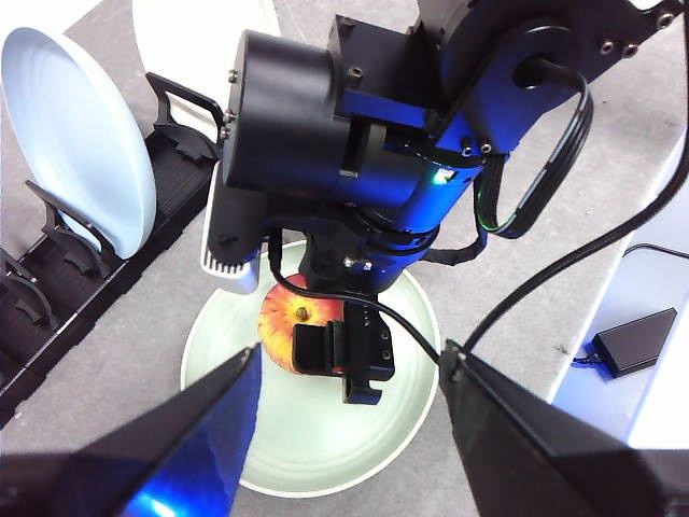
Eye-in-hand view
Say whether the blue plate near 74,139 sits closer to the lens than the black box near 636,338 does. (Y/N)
Y
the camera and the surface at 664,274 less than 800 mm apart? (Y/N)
N
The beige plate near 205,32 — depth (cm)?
47.8 cm
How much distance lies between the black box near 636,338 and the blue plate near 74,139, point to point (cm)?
115.5 cm
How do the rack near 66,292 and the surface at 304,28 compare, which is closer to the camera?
the rack near 66,292
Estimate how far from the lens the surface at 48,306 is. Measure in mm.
430 mm
